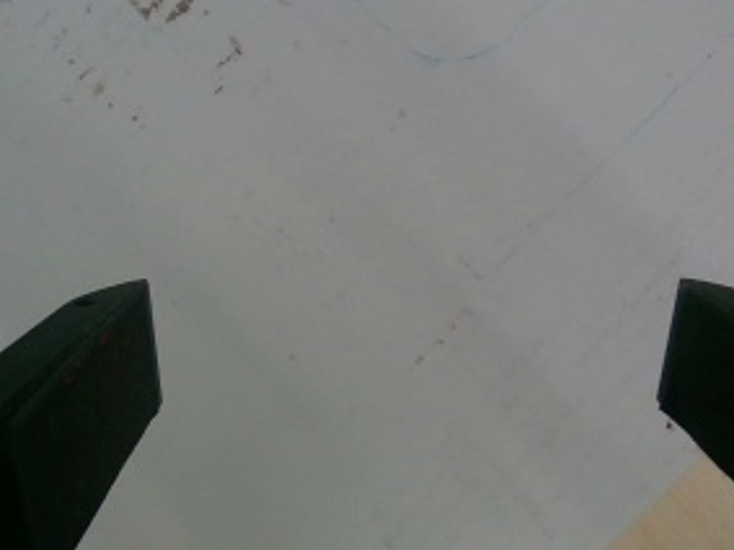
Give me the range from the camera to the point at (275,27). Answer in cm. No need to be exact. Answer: 26
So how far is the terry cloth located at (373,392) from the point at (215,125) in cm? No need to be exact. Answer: no terry cloth visible
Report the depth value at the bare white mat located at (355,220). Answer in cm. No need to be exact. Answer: 25
